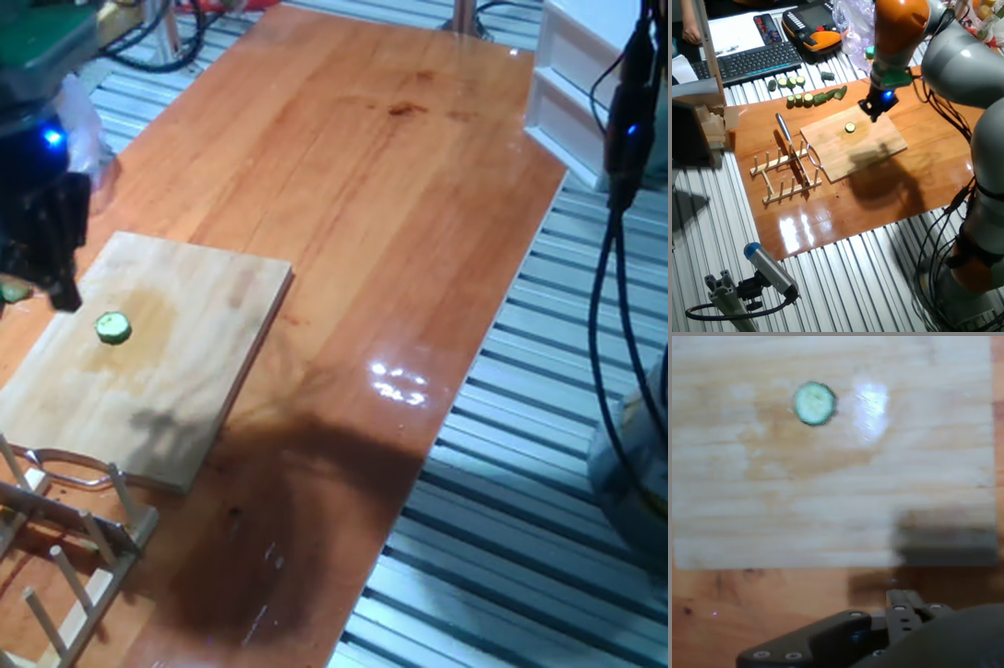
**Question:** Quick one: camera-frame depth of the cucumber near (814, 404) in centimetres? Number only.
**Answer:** 39.4

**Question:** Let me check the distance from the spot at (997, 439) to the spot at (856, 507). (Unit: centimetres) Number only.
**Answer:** 14.9

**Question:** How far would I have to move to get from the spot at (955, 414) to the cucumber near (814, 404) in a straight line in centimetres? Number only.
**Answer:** 13.2

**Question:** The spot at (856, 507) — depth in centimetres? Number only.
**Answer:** 41.5

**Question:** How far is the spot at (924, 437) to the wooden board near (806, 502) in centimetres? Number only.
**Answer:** 13.1

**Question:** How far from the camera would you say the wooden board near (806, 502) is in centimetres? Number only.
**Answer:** 42.2

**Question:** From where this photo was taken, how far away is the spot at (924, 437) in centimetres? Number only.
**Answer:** 39.7

